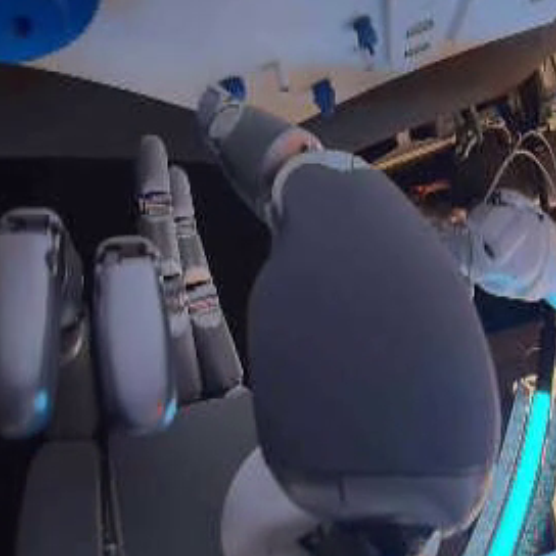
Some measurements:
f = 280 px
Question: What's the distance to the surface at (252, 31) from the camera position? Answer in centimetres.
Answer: 13.7 centimetres

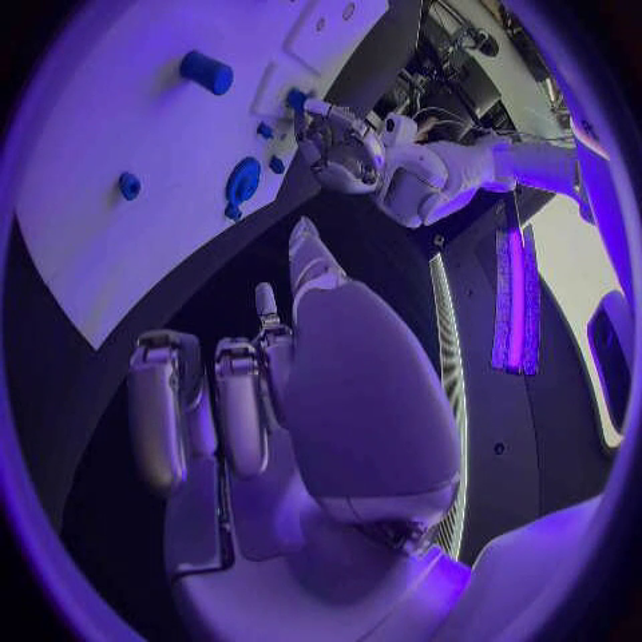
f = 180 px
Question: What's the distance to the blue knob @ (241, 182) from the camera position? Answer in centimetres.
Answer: 20.7 centimetres

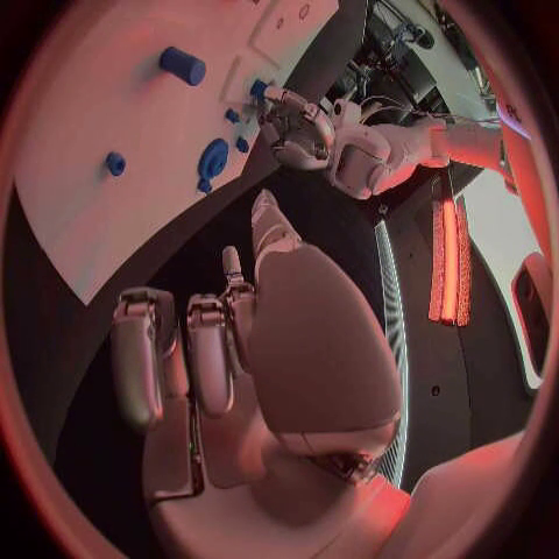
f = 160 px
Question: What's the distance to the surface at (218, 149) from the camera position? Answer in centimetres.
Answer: 20.4 centimetres

